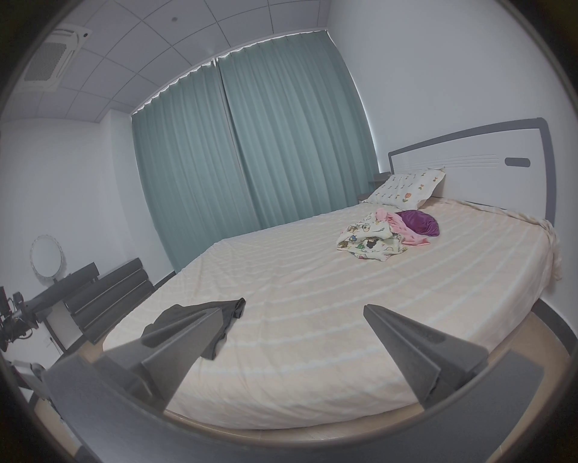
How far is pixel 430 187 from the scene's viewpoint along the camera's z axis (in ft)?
2.589

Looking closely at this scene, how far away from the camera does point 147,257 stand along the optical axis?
1.776 metres

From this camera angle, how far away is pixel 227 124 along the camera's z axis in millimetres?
1625

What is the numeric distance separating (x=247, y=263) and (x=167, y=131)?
235.3 centimetres

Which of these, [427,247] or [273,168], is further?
[273,168]

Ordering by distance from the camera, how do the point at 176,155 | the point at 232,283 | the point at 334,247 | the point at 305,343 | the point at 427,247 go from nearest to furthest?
the point at 305,343, the point at 427,247, the point at 232,283, the point at 334,247, the point at 176,155

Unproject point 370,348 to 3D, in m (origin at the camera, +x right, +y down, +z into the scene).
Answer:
(0.158, 0.223, 0.236)

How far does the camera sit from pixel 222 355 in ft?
0.962

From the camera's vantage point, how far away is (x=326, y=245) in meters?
0.786

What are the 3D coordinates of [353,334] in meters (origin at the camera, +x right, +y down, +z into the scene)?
(0.137, 0.216, 0.281)

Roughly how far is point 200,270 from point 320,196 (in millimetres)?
1507

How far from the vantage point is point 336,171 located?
5.761 feet

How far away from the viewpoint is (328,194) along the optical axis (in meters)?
1.840

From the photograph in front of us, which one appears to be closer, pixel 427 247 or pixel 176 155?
pixel 427 247

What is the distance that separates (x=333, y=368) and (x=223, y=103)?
246.5 cm

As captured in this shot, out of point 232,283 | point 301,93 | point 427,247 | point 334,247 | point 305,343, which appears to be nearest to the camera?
point 305,343

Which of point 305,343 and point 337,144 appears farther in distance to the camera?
point 337,144

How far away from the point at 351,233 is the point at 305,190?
1.280 metres

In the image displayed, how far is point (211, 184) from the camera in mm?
1854

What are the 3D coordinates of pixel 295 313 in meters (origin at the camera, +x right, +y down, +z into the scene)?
(0.019, 0.222, 0.395)

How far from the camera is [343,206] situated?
6.149ft

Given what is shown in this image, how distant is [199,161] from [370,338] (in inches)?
91.01

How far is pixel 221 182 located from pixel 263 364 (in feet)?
6.540
